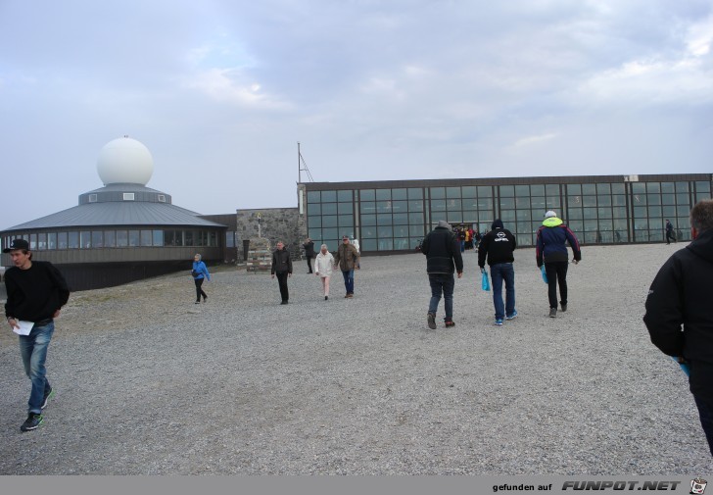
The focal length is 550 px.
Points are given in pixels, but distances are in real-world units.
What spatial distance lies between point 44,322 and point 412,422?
4.18 m

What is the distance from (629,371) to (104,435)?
5.64 metres

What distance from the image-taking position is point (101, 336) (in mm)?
12211

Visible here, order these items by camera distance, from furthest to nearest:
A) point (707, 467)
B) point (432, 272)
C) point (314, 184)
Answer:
point (314, 184) > point (432, 272) > point (707, 467)

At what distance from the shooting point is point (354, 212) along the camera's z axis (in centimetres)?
4138

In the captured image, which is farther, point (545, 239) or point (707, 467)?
point (545, 239)

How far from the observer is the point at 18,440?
5.46m

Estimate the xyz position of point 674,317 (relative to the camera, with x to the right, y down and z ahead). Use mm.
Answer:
(1723, 377, 3006)

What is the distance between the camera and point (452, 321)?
995cm

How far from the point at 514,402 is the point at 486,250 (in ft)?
14.4

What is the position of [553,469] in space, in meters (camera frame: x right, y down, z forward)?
(1.44, 1.61, 4.04)

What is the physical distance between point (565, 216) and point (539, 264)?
1358 inches

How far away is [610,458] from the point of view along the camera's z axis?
4.17 m

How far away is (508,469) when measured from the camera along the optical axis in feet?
13.4

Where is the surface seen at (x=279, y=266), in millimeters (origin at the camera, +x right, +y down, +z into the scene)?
(-2151, 521, 15508)

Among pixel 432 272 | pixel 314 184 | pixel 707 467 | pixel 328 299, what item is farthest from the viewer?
pixel 314 184

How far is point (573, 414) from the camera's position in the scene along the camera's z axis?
508 cm

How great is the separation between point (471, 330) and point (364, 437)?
4.62 meters

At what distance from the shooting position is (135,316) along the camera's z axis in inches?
616

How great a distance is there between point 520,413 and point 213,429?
2929 mm

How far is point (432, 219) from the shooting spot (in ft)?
136

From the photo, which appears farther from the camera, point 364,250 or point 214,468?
point 364,250

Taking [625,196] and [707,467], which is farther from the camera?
[625,196]
